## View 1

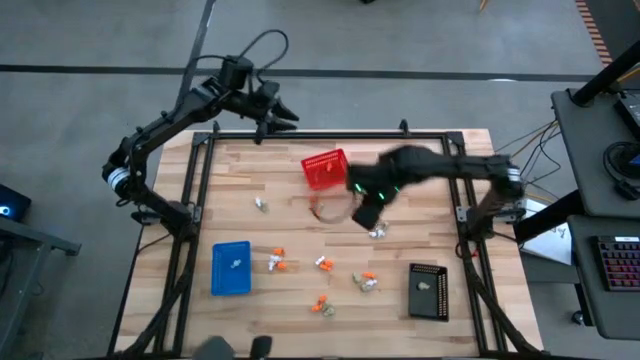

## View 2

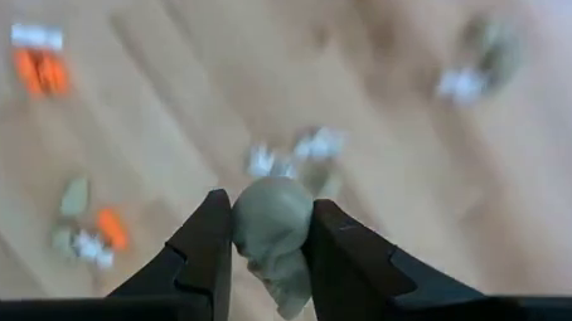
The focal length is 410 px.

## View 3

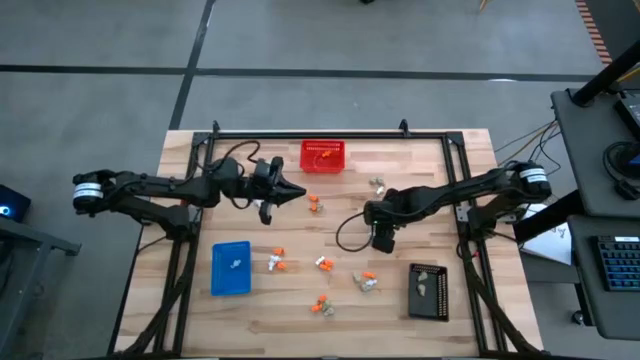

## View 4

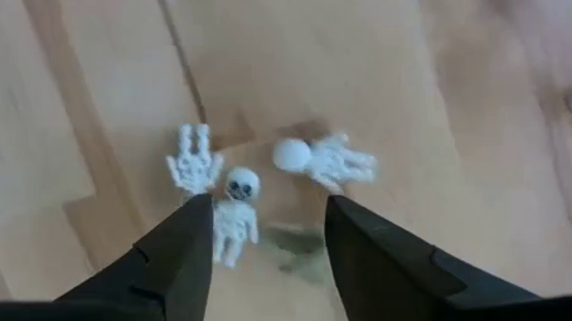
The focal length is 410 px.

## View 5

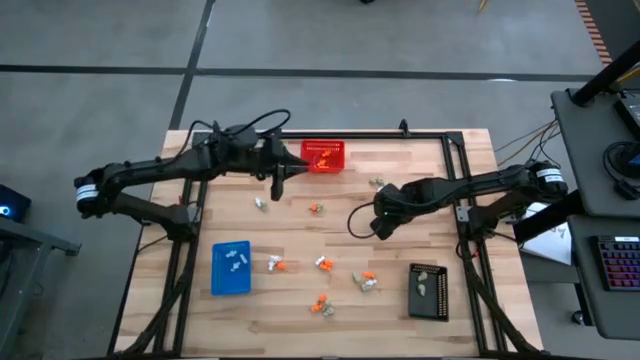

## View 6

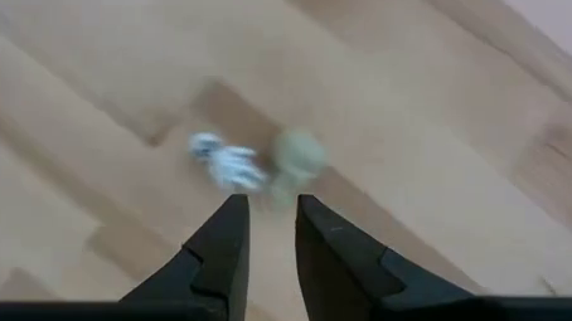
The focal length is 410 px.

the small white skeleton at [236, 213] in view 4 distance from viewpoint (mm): 139
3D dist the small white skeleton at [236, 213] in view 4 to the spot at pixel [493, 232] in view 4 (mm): 102
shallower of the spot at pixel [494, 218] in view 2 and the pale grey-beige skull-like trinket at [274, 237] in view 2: pale grey-beige skull-like trinket at [274, 237] in view 2
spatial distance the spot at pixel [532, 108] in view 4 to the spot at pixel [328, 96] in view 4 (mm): 79
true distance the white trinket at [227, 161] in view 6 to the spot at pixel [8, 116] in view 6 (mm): 105
